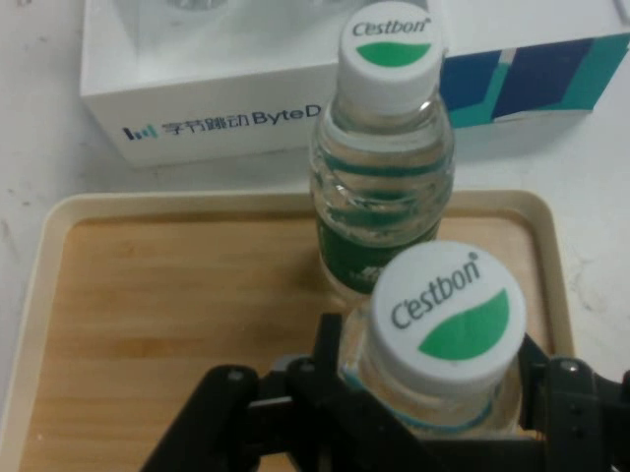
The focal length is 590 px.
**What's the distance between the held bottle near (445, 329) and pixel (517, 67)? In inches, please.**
9.4 inches

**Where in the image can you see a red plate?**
Can't see any red plate

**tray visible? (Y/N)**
Y

